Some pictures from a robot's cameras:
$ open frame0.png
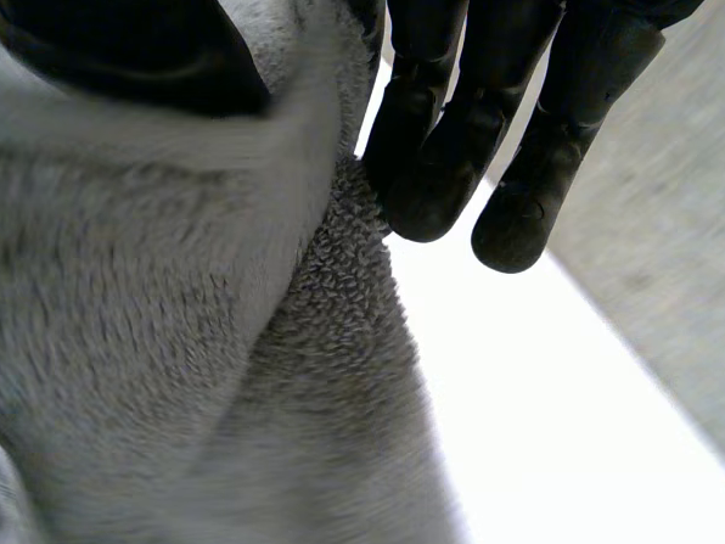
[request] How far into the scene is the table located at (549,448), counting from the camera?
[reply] 47.6 centimeters
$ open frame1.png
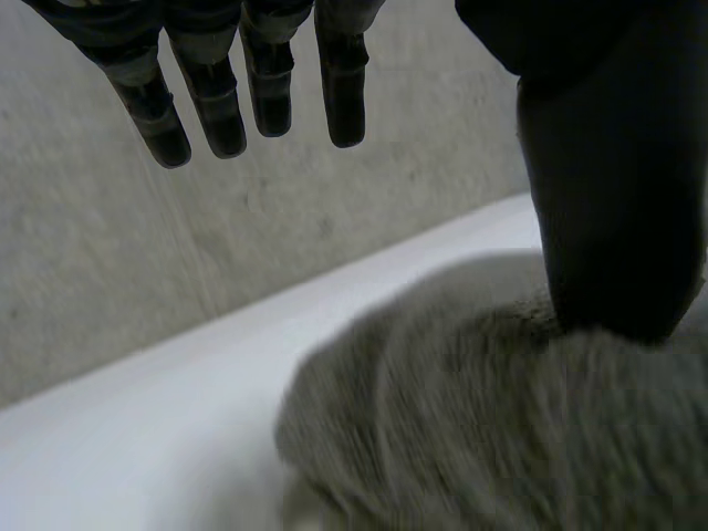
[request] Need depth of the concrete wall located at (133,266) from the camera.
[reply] 56.1 centimeters
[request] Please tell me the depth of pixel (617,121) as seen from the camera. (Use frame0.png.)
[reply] 62.9 centimeters
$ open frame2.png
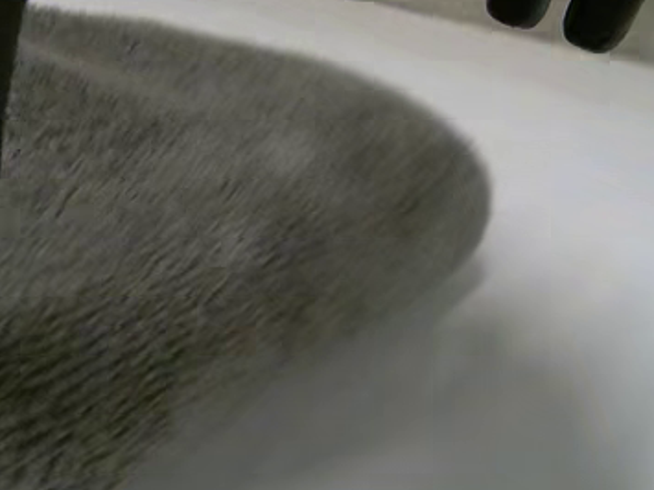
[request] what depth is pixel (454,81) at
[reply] 51.6 centimeters
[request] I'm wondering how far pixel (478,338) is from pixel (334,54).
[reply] 34.9 centimeters
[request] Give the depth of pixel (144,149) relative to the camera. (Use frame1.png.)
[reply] 56.6 centimeters
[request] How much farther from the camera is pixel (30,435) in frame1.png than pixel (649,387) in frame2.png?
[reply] 14.2 centimeters
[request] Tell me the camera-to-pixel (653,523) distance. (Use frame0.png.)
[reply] 48.4 centimeters
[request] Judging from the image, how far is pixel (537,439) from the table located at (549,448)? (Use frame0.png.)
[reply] 1.5 centimeters
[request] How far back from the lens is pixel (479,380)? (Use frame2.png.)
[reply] 23.6 centimeters
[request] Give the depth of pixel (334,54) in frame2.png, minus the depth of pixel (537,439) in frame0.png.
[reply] 7.4 centimeters
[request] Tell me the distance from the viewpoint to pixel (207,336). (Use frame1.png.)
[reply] 53.7 centimeters
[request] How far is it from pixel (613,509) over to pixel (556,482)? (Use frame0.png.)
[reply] 7.4 centimeters
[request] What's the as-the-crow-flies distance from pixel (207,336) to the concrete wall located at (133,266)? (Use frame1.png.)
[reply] 13.9 centimeters
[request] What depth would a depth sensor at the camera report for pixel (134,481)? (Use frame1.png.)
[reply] 27.0 centimeters
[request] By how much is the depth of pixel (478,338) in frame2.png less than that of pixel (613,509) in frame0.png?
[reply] 21.8 centimeters
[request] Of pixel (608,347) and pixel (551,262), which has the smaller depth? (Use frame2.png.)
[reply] Pixel (608,347)
